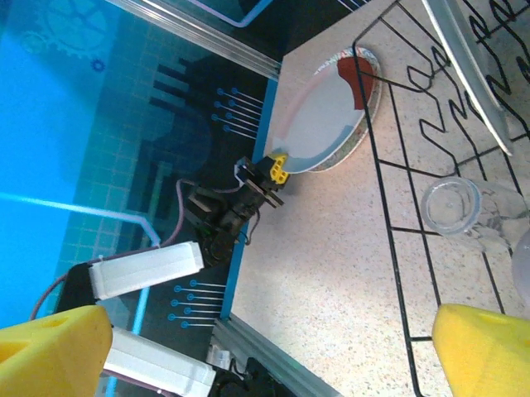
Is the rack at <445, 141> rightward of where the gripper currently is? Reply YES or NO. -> YES
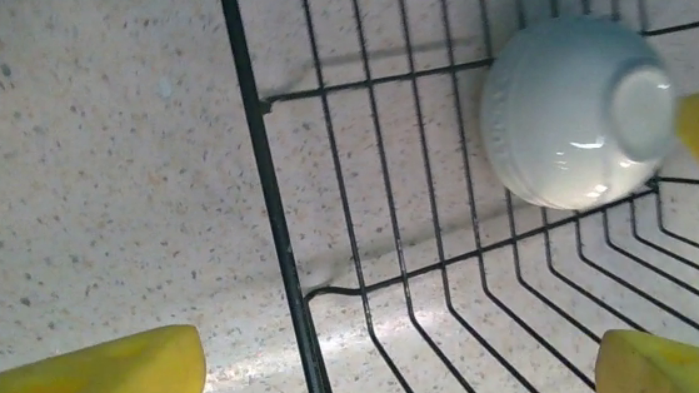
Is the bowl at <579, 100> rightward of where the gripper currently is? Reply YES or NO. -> YES
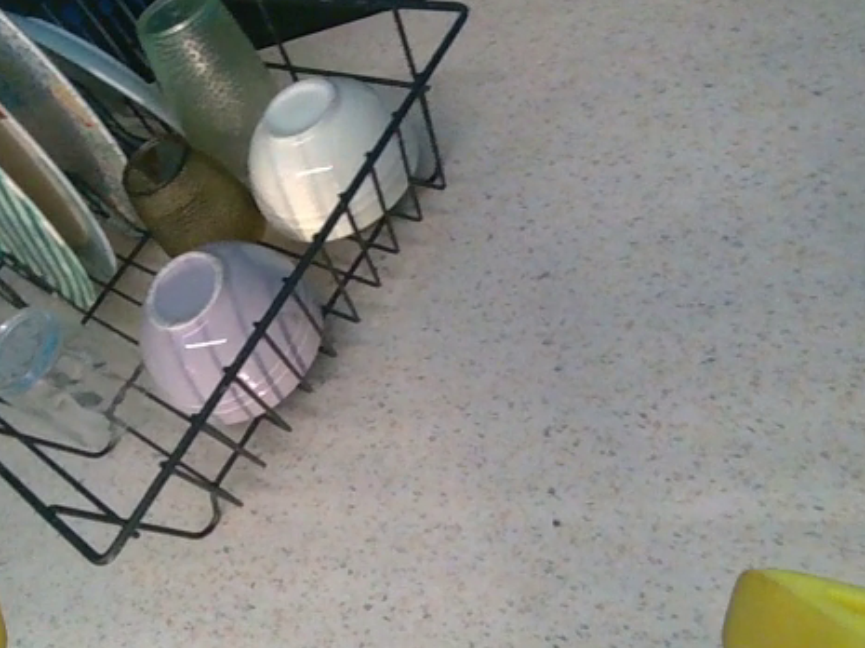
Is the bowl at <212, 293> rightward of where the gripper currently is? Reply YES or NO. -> NO
